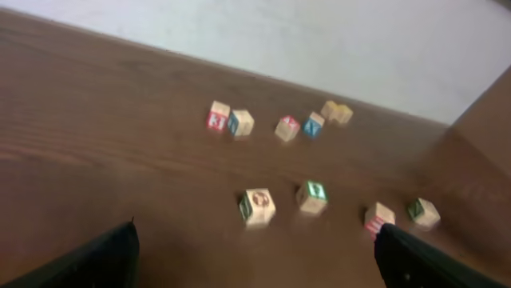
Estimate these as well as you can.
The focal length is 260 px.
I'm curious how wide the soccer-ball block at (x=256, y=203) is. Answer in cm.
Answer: Around 4.2 centimeters
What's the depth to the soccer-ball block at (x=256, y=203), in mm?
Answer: Around 295 millimeters
